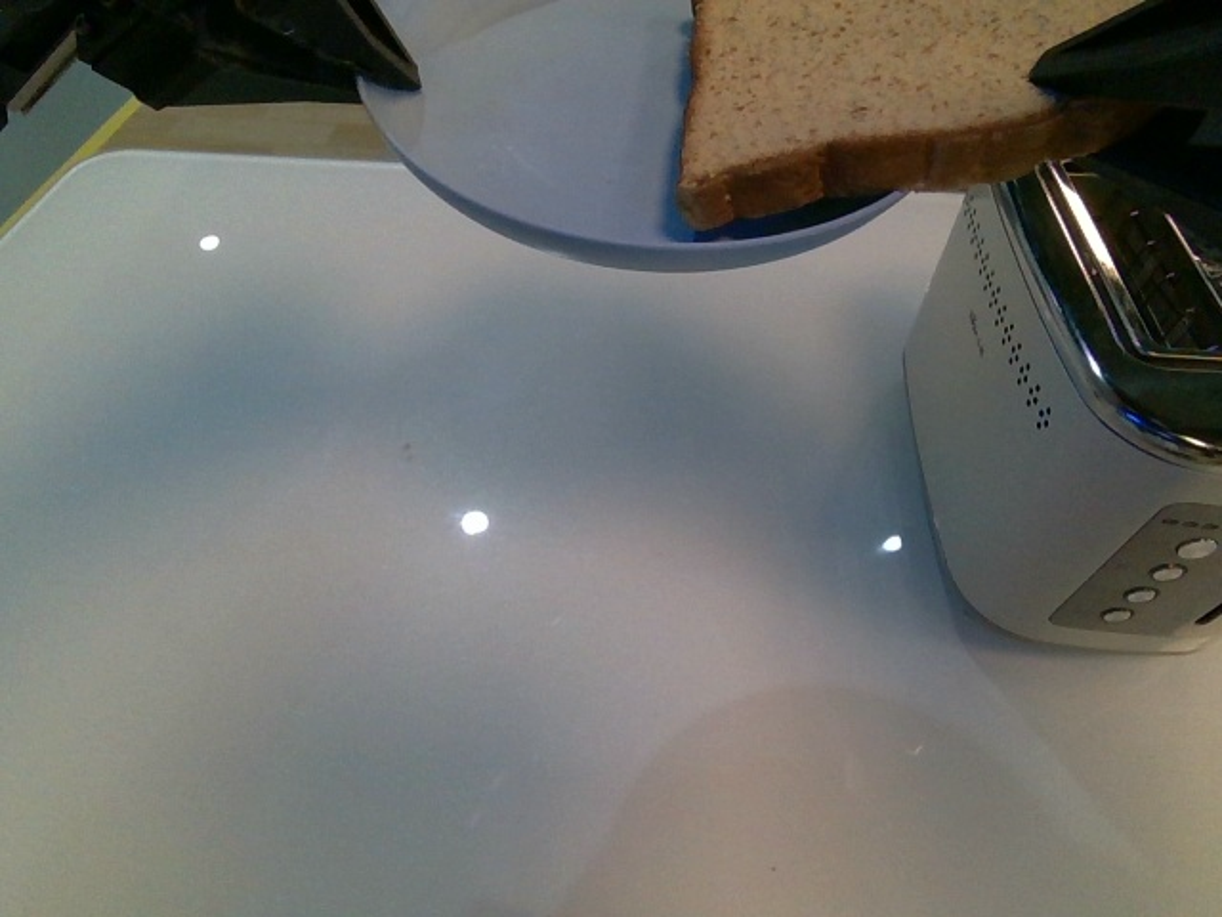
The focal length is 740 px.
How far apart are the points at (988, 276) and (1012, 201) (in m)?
0.04
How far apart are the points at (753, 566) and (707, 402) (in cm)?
13.6
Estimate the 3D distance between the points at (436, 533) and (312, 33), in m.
0.31
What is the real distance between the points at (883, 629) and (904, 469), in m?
0.11
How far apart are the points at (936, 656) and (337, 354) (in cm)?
48.7
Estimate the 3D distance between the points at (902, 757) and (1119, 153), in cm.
47.9
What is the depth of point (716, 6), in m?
0.27
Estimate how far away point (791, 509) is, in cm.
55.8
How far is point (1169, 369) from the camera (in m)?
0.30
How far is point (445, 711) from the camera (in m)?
0.40
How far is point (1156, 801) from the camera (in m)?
0.41
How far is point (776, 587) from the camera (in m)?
0.47
